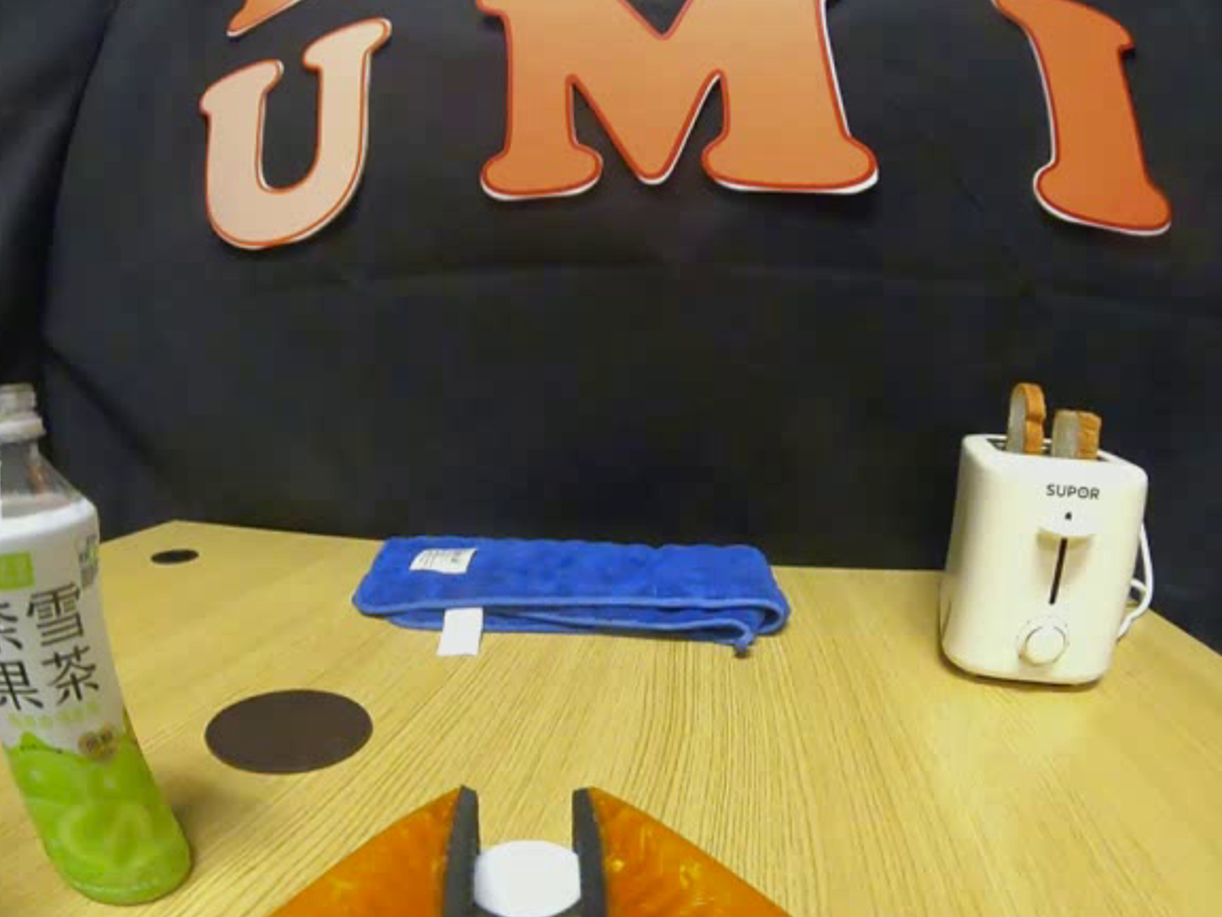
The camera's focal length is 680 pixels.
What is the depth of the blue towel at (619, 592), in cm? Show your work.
Actual span ~ 37.2 cm
Opposite edges: (361, 583), (784, 599)
Apparent span = sqrt((784 - 361)**2 + (599 - 583)**2) = 423 px
Distance = focal length * actual span / apparent span = 680 * 37.2 / 423 = 59.8 cm
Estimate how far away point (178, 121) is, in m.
0.76
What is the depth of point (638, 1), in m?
0.54
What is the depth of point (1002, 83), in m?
0.41
